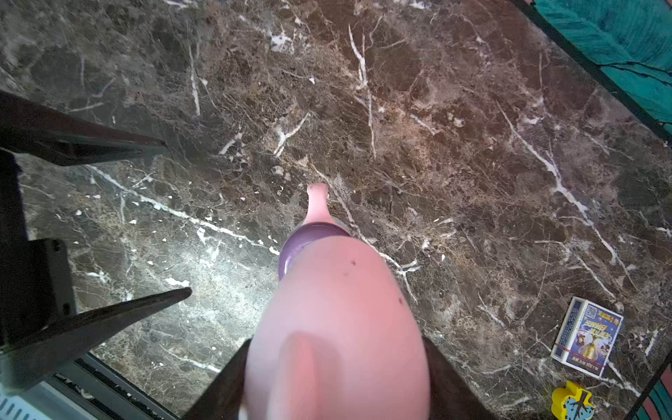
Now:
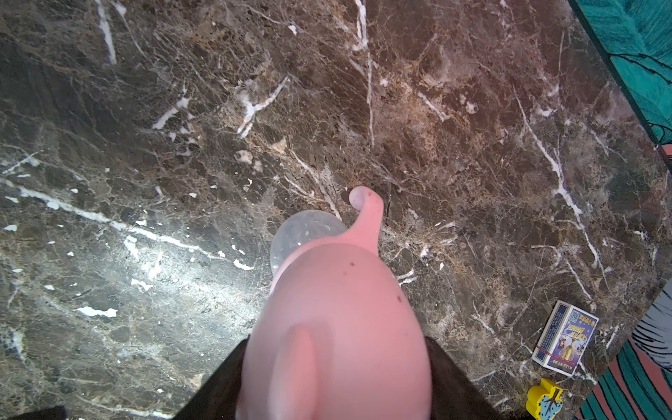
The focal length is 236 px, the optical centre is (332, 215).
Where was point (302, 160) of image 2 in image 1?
[319, 171]
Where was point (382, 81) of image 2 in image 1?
[380, 109]
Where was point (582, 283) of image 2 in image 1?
[601, 280]
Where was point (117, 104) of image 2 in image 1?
[198, 140]
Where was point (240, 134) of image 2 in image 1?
[276, 155]
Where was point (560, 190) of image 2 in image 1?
[559, 188]
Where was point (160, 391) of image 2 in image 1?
[213, 348]
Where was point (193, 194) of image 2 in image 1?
[243, 198]
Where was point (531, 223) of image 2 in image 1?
[532, 219]
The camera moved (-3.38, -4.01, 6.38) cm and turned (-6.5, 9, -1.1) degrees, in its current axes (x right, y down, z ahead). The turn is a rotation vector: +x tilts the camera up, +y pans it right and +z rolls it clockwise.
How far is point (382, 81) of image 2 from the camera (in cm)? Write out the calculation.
Match in image 1: (380, 109)
Lens distortion: small, but non-square pixels can throw off triangulation
Depth by eye ≈ 24.7 cm
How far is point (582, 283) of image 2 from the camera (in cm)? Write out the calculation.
Match in image 1: (601, 280)
Lens distortion: small
With the camera's turn undone = (601, 280) rotated by (6.5, -9, 1.1) degrees = (523, 249)
Parallax in x = 523 − 582 = -59 px
Pixels from centre = 523 − 332 = 191 px
Depth = (focal length × move right − pixels from centre × move ahead) ÷ parallax = (236 × (-3.38) − 191 × 6.38) ÷ (-59) = (-797.68 − 1218.58) ÷ (-59) = -2016.26 ÷ (-59) = 34.2 cm
